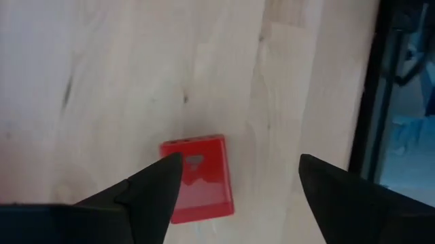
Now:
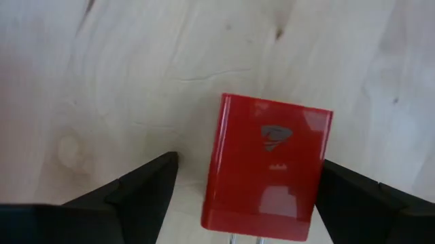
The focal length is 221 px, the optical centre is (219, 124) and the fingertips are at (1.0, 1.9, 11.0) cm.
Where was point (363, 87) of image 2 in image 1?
[247, 121]
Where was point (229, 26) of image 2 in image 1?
[153, 100]
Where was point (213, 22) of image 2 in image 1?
[143, 99]
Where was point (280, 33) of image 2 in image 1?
[186, 99]
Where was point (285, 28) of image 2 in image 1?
[189, 95]
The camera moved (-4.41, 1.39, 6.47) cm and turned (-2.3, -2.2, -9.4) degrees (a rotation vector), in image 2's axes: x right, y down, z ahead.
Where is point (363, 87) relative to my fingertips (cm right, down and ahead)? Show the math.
Same point in image 1: (247, 121)
Lens distortion: small
Without the rotation = (247, 121) rotated by (2.3, 2.2, 9.4) degrees = (257, 117)
Shift in x = 257 - 363 = -106 px
Pixels from centre = 257 - 219 = 38 px
Depth = (focal length * move right - pixels from centre * move ahead) / shift = (221 * (-4.41) - 38 * 6.47) / (-106) = (-974.61 - 245.86) / (-106) = -1220.47 / (-106) = 11.5 cm
Right of the camera = (x - centre x) * depth / focal length = (363 - 219) * 11.5 / 221 = 7.5 cm
Down from the camera = (y - centre y) * depth / focal length = (87 - 124) * 11.5 / 221 = -1.9 cm
From the fingertips = (right, down, depth) - fingertips = (7.5, -1.9, 11.5) - (1.0, 1.9, 11.0) = (6.5, -3.8, 0.5) cm
Would closing now pinch that exact spot? no
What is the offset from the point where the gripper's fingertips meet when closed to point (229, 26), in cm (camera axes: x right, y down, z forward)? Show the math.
Same point in image 1: (153, 100)
Lens distortion: small
Without the rotation = (153, 100) rotated by (2.3, 2.2, 9.4) degrees = (167, 82)
Shift in x = 167 - 229 = -62 px
Pixels from centre = 167 - 219 = -52 px
Depth = (focal length * move right - pixels from centre * move ahead) / shift = (221 * (-4.41) - (-52) * 6.47) / (-62) = (-974.61 - (-336.44)) / (-62) = -638.17 / (-62) = 10.3 cm
Right of the camera = (x - centre x) * depth / focal length = (229 - 219) * 10.3 / 221 = 0.5 cm
Down from the camera = (y - centre y) * depth / focal length = (26 - 124) * 10.3 / 221 = -4.6 cm
From the fingertips = (right, down, depth) - fingertips = (0.5, -4.6, 10.3) - (1.0, 1.9, 11.0) = (-0.5, -6.5, -0.7) cm
Would closing now pinch that exact spot? no
